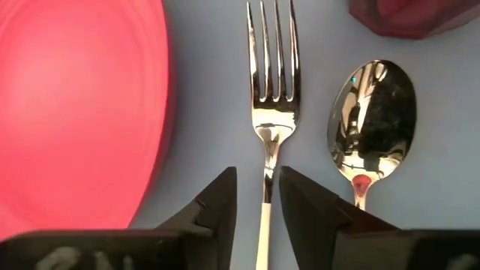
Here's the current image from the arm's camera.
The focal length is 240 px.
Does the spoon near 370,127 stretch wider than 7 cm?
No
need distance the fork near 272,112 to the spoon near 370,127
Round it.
Approximately 4 cm
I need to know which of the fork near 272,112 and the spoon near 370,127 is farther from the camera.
The fork
